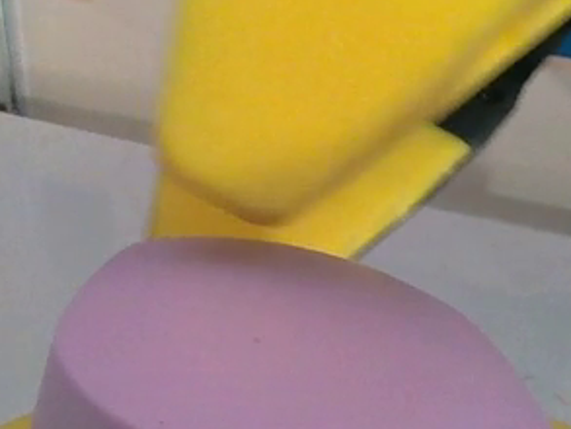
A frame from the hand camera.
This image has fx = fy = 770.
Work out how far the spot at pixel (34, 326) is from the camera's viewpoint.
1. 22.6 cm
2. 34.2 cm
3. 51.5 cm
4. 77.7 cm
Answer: 3
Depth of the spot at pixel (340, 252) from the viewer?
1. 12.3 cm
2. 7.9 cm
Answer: 1
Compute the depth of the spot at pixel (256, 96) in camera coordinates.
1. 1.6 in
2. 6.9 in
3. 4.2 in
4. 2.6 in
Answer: 4
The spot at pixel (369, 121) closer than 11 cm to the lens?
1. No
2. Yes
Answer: 2
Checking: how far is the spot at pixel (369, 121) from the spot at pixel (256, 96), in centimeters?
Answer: 1.0 cm
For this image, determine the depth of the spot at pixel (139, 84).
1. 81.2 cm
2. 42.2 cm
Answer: 1
